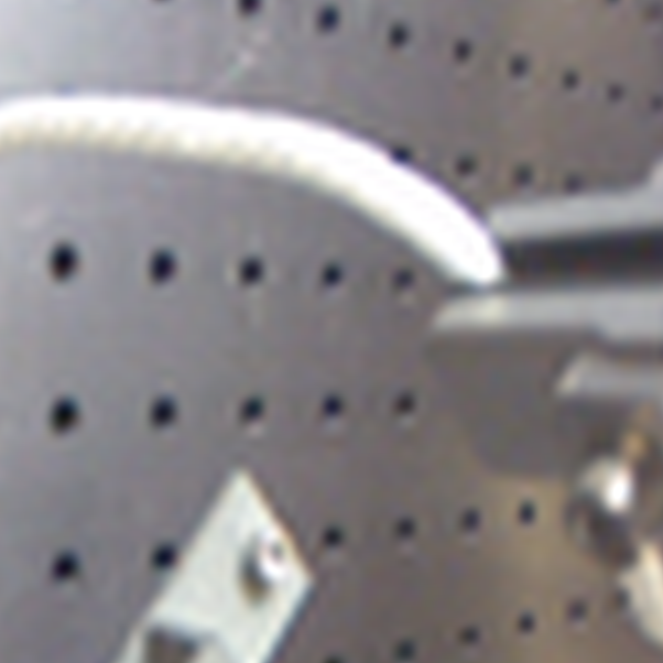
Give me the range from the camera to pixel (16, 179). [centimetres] 23.4 centimetres
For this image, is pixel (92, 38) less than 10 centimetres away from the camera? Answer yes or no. no
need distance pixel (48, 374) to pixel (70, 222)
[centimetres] 2.5 centimetres
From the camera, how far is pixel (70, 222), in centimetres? 24.2 centimetres
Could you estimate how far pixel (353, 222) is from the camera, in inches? 11.6 inches
